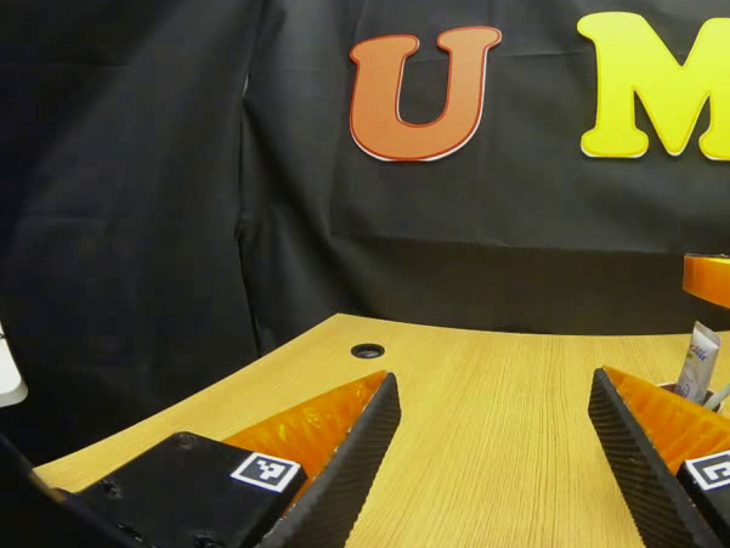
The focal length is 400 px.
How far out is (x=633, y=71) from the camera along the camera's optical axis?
0.412m

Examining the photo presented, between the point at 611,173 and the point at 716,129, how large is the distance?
0.660ft

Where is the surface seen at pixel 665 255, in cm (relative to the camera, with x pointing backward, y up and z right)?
(-46.8, 1.8, 45.6)

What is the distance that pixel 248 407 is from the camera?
0.402m

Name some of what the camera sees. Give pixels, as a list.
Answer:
- toothpaste [701,360]

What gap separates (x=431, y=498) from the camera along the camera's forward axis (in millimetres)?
261

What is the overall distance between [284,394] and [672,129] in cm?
68.6

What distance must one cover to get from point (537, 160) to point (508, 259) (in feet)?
0.609

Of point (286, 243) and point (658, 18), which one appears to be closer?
point (658, 18)

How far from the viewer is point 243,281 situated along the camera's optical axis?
0.759 metres

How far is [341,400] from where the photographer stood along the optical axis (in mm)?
133

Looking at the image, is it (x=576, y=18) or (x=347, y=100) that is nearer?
(x=576, y=18)

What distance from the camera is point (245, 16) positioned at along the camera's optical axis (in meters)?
0.601

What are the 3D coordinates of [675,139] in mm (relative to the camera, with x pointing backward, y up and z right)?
(-411, 226, 458)

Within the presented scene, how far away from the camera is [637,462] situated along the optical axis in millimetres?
76

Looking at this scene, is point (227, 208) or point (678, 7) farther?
point (227, 208)

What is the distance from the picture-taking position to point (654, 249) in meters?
0.471

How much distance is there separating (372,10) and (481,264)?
1.925 feet
